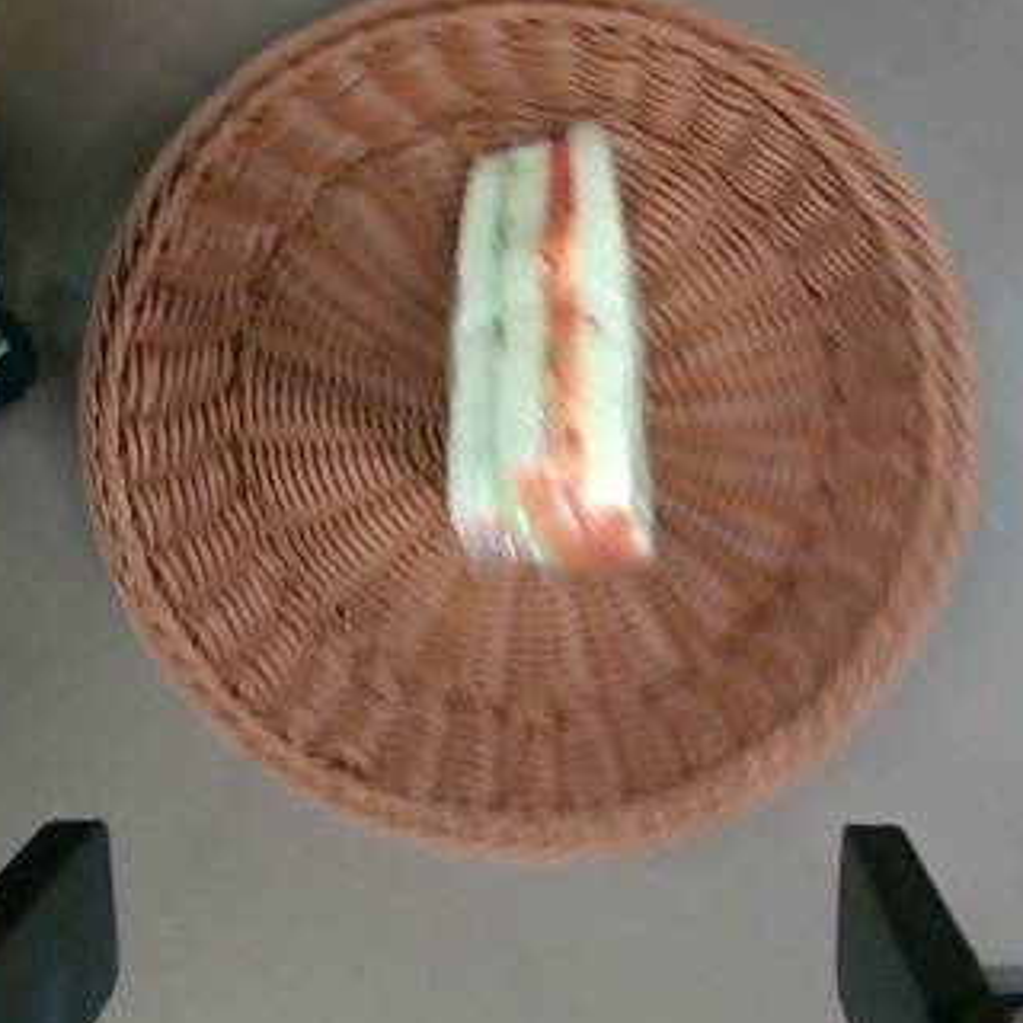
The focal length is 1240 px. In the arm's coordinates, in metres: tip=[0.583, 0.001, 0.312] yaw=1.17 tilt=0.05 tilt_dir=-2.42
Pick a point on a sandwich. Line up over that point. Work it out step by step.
Sandwich: pixel (548, 353)
Going straight down, the gripper lands at: (557, 547)
Error right in the picture: about -0.004 m
Error up in the picture: about 0.050 m
Picture right, in the arm's axes = (cos(yaw), sin(yaw)) = (cos(1.17), sin(1.17)) = (0.390, 0.921)
Picture up, in the arm's axes = (-sin(yaw), cos(yaw)) = (-0.921, 0.390)
Move = error right * picture right + error up * picture up = -0.004 * (0.390, 0.921) + 0.050 * (-0.921, 0.390) = (-0.048, 0.016) m
Goal = tip + move = (0.583, 0.001) + (-0.048, 0.016) = (0.535, 0.017) m
Distance to move = sqrt((-0.048)^2 + 0.016^2) = 0.051 m
Lined up to begin with (within 0.02 m)? 0.051 >= 0.02, so no
